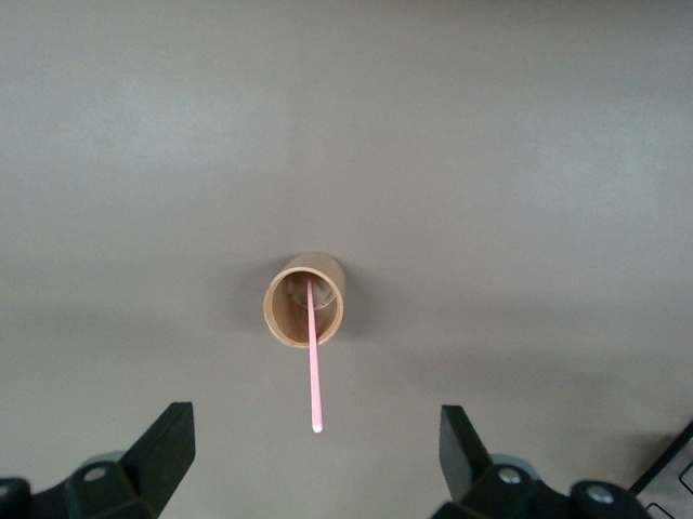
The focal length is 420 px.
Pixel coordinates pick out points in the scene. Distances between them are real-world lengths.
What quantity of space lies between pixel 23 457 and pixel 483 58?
801 millimetres

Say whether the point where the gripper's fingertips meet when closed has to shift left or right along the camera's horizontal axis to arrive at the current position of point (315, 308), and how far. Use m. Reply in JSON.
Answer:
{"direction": "left", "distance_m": 0.031}

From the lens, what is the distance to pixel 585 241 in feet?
1.695

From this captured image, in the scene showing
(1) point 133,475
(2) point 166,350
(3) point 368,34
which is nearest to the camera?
(1) point 133,475

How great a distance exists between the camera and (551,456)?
22.33 inches

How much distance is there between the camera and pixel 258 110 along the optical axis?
49.7cm

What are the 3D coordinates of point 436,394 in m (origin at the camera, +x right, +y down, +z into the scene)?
(0.116, 0.176, 0.554)

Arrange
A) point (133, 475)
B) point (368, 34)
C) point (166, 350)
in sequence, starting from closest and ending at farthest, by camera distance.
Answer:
point (133, 475) → point (368, 34) → point (166, 350)

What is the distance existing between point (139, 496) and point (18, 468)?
2.168ft

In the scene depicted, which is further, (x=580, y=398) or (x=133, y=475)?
(x=580, y=398)

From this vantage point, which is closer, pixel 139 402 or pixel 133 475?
pixel 133 475

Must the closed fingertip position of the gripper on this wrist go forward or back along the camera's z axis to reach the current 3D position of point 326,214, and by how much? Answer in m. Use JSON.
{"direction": "forward", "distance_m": 0.352}

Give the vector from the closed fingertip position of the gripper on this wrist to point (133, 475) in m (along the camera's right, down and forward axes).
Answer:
(-0.048, -0.002, -0.051)

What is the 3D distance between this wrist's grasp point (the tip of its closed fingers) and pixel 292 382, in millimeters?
409

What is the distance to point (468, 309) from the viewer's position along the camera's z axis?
1.751 feet

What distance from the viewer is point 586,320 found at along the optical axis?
21.01 inches

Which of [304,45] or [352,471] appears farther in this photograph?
[352,471]

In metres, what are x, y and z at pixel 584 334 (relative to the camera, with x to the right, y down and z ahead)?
(0.303, 0.095, 0.537)

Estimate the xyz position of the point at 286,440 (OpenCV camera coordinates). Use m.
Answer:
(-0.086, 0.245, 0.569)

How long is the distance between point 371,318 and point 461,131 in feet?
0.834

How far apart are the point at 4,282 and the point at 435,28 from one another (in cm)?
62.4

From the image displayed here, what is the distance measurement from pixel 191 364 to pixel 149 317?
8.2cm

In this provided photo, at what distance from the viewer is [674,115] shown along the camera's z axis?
0.490 m

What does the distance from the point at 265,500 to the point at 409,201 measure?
0.458 metres

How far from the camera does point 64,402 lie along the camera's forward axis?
56.5 cm

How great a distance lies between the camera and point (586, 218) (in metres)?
0.512

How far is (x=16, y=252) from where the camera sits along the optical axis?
531 millimetres
